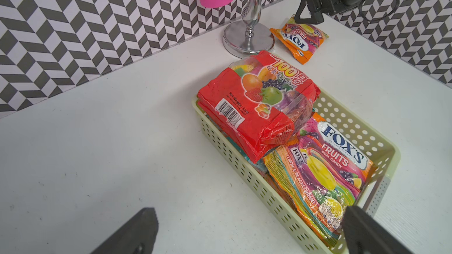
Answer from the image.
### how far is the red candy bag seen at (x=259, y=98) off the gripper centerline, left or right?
1.4 inches to the right.

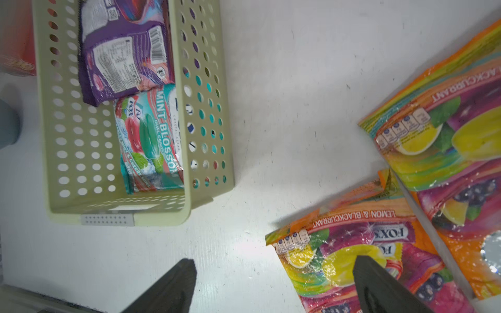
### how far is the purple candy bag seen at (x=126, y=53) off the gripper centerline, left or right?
6.5 inches to the left.

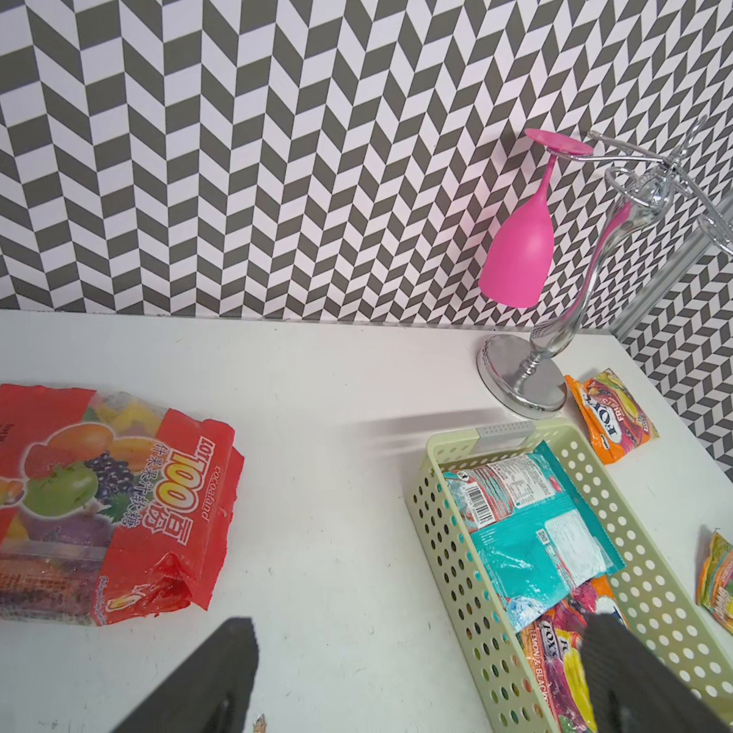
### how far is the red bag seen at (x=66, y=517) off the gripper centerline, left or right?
8.2 inches to the left.

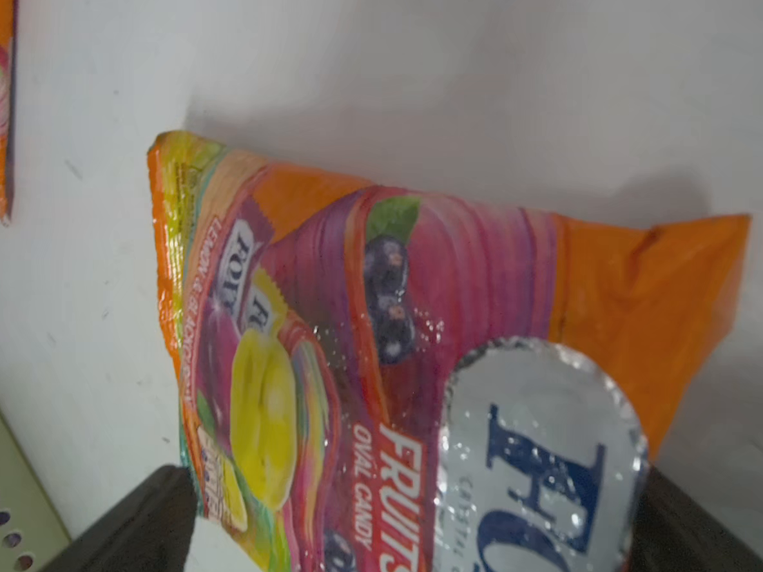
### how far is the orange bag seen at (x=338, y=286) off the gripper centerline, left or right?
0.4 inches to the left.

